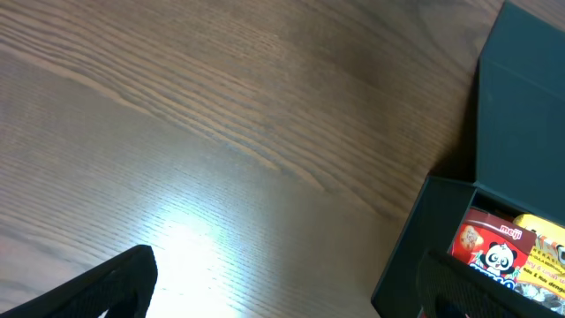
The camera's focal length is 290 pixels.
Measure the point at (484, 24) to the point at (122, 223), straight line.
[A] 1.10 m [B] 0.11 m [C] 0.24 m [D] 0.51 m
Answer: D
please estimate depth for the point at (484, 24)
[A] 0.23 m [B] 0.36 m
Answer: B
Give me the range from the camera to the point at (165, 283).
[A] 0.59 m [B] 0.35 m [C] 0.21 m
Answer: B
Tell me how far it is between the point at (136, 78) and the point at (369, 57).
[A] 0.43 m [B] 0.28 m
Answer: B
Measure the straight-line distance from the point at (165, 283) to the point at (495, 242).
[A] 0.63 m [B] 0.37 m
Answer: B
